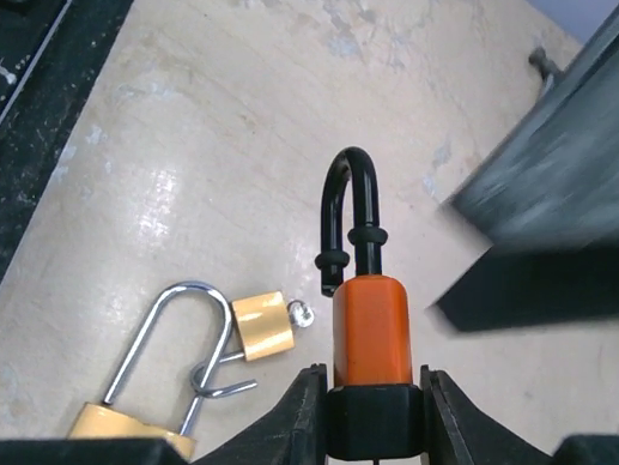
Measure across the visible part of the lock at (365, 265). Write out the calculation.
True size ~ 8.1 cm
Edges: (358, 148), (377, 462)
Apparent size = sqrt((377 - 358)**2 + (462 - 148)**2) = 315 px
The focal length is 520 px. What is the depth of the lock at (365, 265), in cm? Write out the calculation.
Distance from the camera = focal length * true size / apparent size = 520 * 8.1 / 315 = 13.4 cm
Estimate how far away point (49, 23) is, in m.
0.302
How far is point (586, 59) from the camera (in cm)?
10.3
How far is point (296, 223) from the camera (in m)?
0.356
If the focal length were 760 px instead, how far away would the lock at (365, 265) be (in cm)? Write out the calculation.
Distance from the camera = focal length * true size / apparent size = 760 * 8.1 / 315 = 19.5 cm
